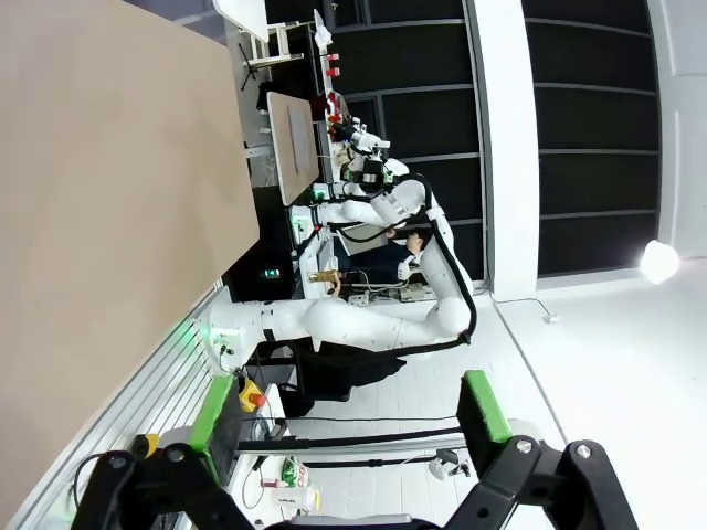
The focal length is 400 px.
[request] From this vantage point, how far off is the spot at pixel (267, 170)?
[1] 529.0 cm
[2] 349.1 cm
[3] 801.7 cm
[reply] 2
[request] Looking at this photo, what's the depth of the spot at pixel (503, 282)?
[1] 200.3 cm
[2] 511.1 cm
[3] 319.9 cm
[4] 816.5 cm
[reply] 2
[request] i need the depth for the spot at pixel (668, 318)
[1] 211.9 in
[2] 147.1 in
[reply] 2
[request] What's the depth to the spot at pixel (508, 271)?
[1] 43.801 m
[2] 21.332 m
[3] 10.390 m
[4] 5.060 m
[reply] 4
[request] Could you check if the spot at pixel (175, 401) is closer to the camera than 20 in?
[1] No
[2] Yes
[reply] 1
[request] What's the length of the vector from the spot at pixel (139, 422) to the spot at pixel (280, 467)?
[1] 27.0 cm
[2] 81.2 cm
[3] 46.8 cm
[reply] 2
